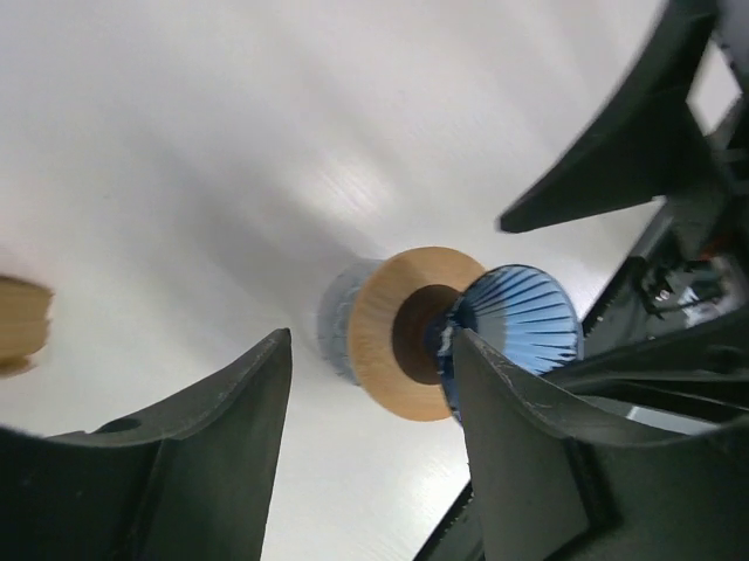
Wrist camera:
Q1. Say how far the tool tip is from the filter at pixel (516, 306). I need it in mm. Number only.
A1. 139

